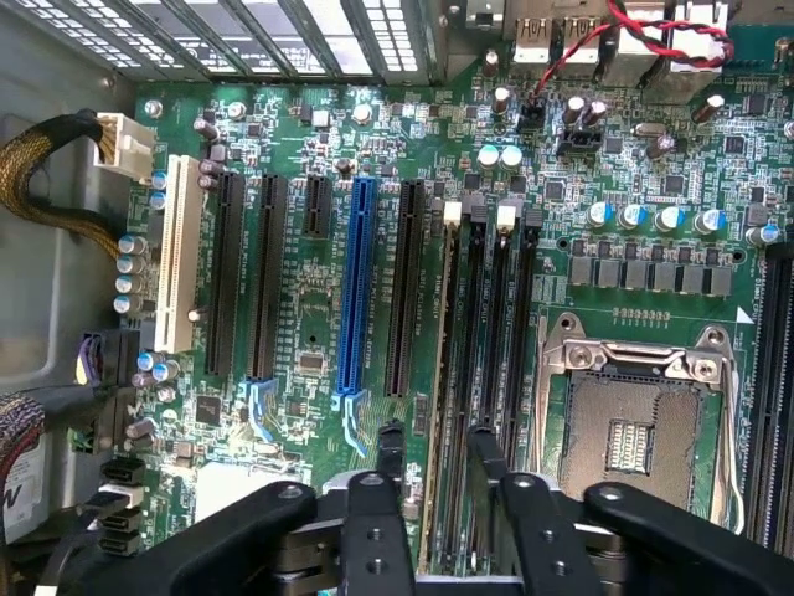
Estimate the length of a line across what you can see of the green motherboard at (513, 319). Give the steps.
Physical size ≈ 22.9 cm
Edge pixels: (196, 319), (757, 319)
Size in the image = 757 − 196 = 561 px
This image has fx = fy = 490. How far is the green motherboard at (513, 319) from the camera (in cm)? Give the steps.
Distance from the camera = focal length × physical size ÷ size in the image = 490 × 22.9 ÷ 561 = 20.0 cm
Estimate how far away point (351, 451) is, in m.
0.213
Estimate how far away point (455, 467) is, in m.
0.203
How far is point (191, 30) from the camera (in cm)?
17.8
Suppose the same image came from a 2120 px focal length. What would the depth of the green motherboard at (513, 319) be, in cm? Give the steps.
Distance from the camera = focal length × physical size ÷ size in the image = 2120 × 22.9 ÷ 561 = 86.5 cm
